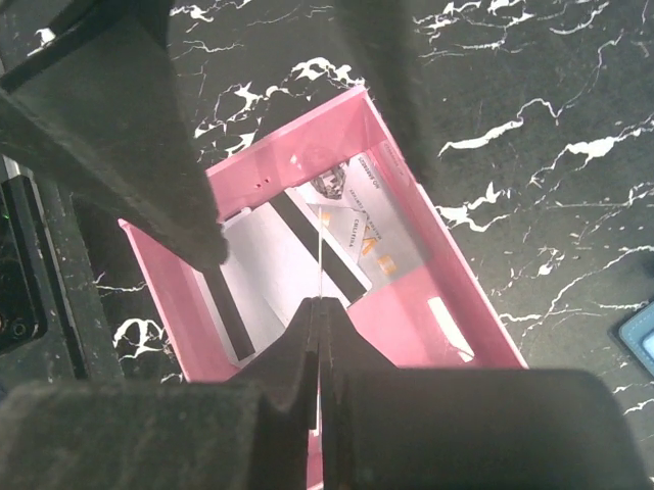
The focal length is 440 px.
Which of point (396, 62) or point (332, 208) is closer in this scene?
point (396, 62)

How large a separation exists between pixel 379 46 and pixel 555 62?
25.9 centimetres

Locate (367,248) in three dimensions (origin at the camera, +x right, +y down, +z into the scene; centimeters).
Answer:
(2.5, 0.2, 28.0)

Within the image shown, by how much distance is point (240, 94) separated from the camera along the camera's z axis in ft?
1.057

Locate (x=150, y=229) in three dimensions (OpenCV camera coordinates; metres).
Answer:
(-0.053, -0.005, 0.133)

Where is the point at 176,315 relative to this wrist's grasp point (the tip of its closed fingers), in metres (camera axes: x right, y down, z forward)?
(-0.074, 0.019, 0.090)

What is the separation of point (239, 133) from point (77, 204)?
135 mm

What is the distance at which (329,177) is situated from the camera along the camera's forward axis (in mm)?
295

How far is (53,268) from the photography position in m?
0.326

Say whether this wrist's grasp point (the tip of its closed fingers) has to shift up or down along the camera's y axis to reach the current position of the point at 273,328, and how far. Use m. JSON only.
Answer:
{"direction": "down", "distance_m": 0.031}

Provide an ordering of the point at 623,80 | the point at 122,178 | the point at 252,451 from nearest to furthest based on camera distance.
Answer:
the point at 252,451, the point at 122,178, the point at 623,80

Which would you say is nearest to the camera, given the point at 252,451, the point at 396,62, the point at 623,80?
the point at 252,451

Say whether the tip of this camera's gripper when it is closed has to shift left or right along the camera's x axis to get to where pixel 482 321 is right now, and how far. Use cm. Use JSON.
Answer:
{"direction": "right", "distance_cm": 8.7}

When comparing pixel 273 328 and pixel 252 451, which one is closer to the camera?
pixel 252 451

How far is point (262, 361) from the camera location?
0.090 m

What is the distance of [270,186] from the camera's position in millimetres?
280

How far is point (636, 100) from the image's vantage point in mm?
279

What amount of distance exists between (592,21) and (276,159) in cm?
23.0

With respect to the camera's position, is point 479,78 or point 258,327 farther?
point 479,78

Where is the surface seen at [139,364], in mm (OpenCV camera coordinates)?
(-128, 82, 300)

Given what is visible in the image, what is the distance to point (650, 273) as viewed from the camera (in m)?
0.261

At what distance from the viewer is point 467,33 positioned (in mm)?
303

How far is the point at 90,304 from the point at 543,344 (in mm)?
303

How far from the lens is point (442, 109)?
297 mm

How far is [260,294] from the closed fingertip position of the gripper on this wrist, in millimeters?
131

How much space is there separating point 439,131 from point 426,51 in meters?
0.059

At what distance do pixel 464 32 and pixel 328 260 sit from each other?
7.24 inches
